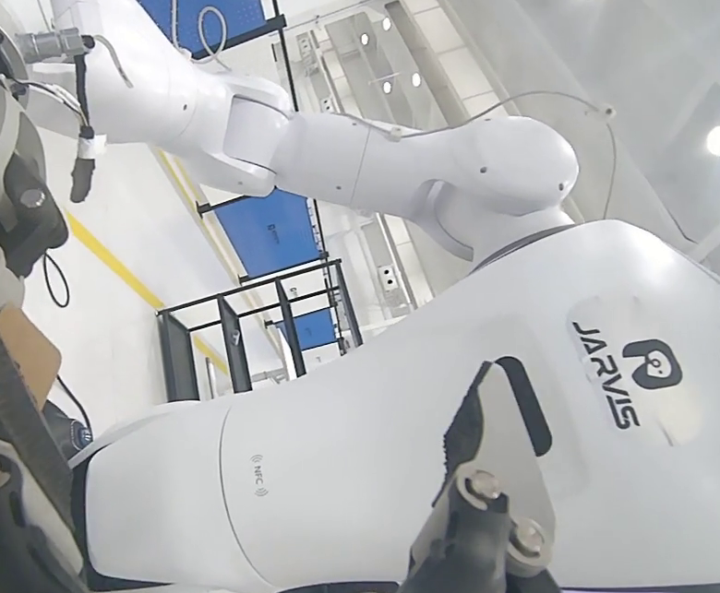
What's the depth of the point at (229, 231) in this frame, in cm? 437.7 centimeters.
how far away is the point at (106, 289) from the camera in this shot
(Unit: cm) 186.3 centimeters.
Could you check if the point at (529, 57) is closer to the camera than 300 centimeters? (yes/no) No.
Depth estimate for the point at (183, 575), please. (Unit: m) 0.379 meters.
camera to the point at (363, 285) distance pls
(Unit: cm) 556.2 centimeters.
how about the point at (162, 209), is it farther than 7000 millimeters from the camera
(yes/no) No.
